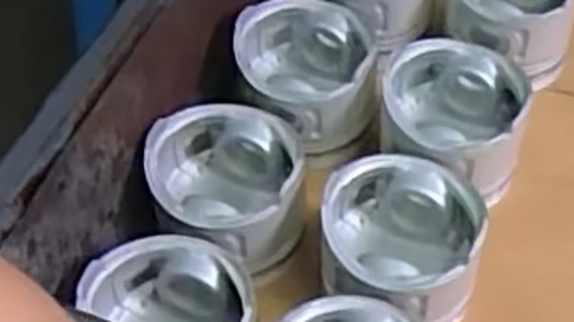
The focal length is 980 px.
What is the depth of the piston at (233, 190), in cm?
66.6
